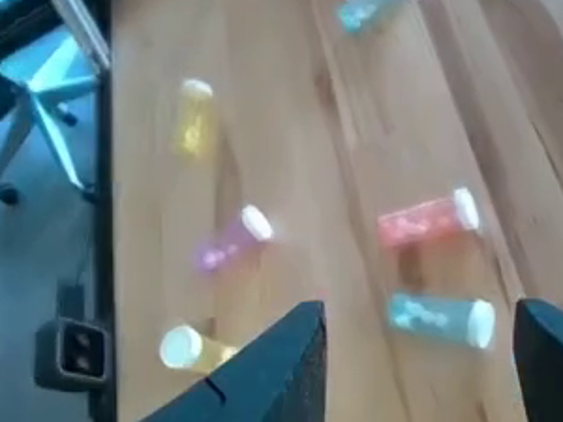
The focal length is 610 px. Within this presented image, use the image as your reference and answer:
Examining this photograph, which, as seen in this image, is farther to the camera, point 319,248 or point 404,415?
point 319,248

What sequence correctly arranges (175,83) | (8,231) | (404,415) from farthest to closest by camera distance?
(8,231)
(175,83)
(404,415)

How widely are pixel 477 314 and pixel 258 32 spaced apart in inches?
13.63

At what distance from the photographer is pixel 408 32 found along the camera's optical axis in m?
0.48

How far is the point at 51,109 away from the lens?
2.02 meters

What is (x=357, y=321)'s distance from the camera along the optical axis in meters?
0.40

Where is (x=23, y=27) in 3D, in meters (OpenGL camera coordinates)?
(-0.294, 0.213, -0.757)

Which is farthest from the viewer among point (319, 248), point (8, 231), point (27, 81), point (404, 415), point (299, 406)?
point (8, 231)

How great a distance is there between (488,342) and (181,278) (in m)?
0.25

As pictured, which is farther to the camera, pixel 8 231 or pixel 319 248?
pixel 8 231

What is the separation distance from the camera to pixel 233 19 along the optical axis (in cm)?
59.7

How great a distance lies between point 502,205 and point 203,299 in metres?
0.23

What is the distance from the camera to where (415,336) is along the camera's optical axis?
0.38m

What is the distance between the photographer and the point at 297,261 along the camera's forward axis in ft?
1.47

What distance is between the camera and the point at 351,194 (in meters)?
0.45

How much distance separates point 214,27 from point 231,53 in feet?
0.15

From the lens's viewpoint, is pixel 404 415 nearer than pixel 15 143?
Yes

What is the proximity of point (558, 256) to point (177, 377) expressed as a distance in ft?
0.93

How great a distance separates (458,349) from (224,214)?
0.737 ft

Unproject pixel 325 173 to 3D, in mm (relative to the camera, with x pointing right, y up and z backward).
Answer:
(35, 29, -467)

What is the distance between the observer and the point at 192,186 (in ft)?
1.75

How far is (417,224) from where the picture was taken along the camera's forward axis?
40.5 centimetres

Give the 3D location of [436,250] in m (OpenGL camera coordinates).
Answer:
(0.103, -0.026, -0.394)
